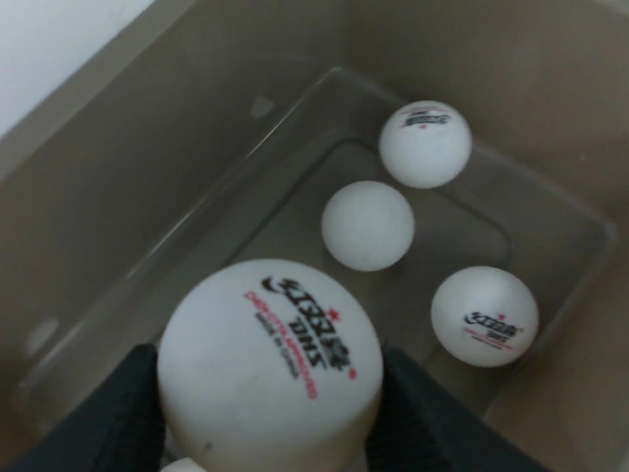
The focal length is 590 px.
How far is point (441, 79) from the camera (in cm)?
28.1
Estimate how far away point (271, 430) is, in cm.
9.0
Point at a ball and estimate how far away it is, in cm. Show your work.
Position in the image: (483, 302)
Opposite edges: (431, 316), (538, 316)
Size in pixels = 538 − 431 = 107 px
Actual size ≈ 4.1 cm
Distance from the camera = focal length × actual size ÷ size in pixels = 590 × 4.1 ÷ 107 = 22.6 cm
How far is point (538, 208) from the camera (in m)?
0.284
